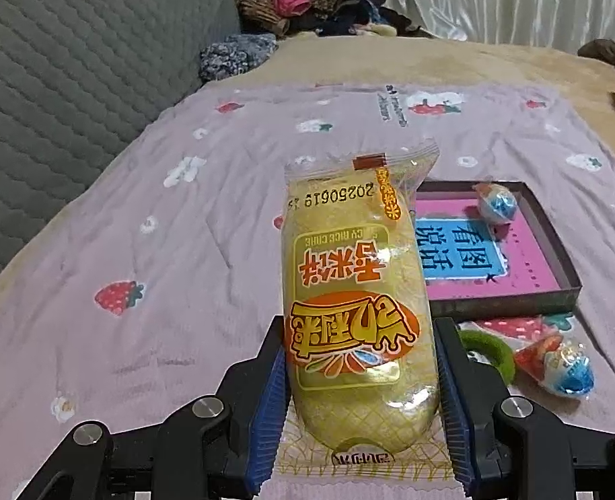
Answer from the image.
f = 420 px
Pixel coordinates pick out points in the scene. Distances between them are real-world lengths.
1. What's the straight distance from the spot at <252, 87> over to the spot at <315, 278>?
106.1 centimeters
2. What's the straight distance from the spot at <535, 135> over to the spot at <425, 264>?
45.4 centimeters
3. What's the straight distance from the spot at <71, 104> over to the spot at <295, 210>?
80.7 centimeters
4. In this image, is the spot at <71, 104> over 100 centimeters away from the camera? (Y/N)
N
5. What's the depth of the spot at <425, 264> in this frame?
48.2 centimeters
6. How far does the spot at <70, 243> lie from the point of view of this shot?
55.0 centimeters
